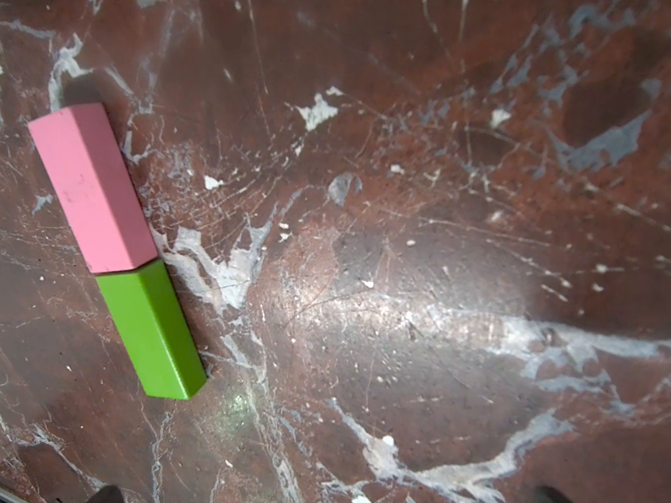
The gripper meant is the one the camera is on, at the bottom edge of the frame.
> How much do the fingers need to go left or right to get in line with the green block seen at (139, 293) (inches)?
The lateral move that lines the hand up with the green block seen at (139, 293) is 3 inches left.
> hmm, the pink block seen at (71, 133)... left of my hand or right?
Relative to my fingers, the pink block seen at (71, 133) is on my left.
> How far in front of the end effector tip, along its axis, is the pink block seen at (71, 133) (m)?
For the fingertips to be even with the pink block seen at (71, 133), the arm must advance 0.09 meters.
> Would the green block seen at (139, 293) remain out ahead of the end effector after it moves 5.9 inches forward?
no
